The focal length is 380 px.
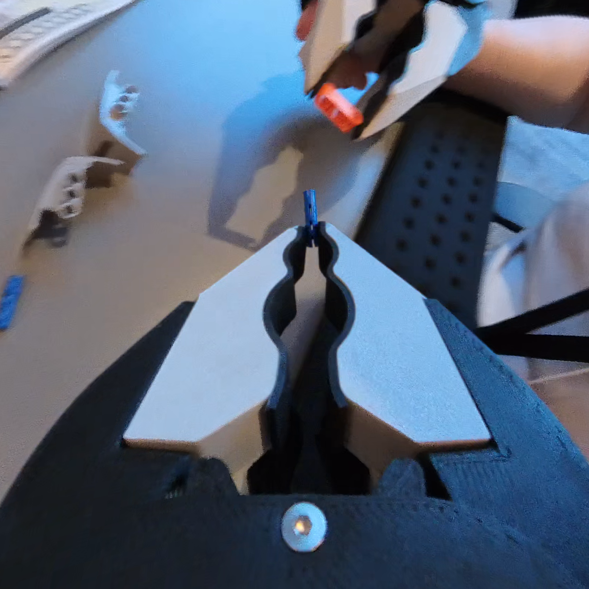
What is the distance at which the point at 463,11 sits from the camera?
190 mm

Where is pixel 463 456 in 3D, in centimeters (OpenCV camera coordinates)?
(2.8, 2.6, 6.3)

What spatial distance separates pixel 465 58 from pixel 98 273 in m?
0.221

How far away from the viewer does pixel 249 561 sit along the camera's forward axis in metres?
0.050

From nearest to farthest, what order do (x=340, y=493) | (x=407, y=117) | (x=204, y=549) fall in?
1. (x=204, y=549)
2. (x=340, y=493)
3. (x=407, y=117)

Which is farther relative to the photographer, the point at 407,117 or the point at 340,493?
the point at 407,117

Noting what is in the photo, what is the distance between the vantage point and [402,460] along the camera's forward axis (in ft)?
0.204

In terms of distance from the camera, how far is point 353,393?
74mm

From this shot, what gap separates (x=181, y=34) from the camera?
10.44 inches

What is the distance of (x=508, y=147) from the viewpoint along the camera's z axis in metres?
1.660

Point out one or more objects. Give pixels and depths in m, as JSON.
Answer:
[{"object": "tiny blue pin", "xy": [309, 210], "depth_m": 0.152}]

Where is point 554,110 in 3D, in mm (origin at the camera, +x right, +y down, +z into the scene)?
(254, -180, 340)

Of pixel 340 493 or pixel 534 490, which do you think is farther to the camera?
pixel 340 493

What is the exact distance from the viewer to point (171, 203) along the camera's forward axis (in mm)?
222

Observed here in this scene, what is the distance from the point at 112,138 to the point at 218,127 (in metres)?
0.074

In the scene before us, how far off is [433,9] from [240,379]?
0.206 meters

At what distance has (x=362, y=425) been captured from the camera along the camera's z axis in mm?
70

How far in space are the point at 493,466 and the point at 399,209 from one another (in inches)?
8.73
